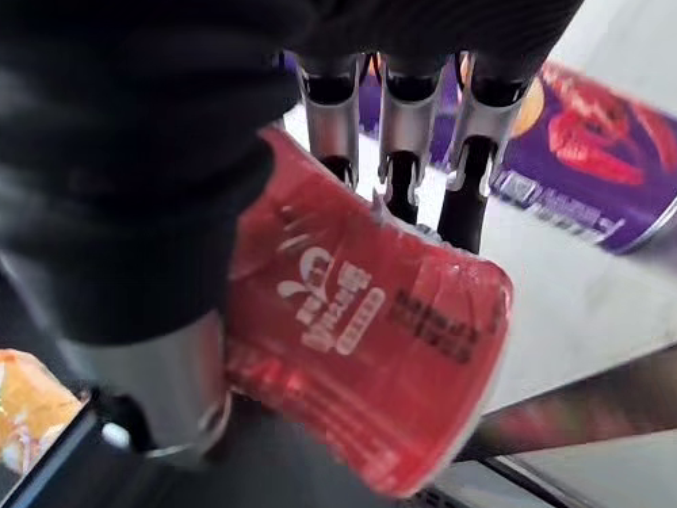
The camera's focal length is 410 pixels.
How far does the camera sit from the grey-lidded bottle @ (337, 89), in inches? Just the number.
not visible

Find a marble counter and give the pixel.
no marble counter in this image

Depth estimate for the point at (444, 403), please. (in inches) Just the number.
3.3

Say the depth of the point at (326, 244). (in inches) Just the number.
3.5

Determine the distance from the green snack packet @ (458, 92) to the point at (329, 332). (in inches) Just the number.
not in the image

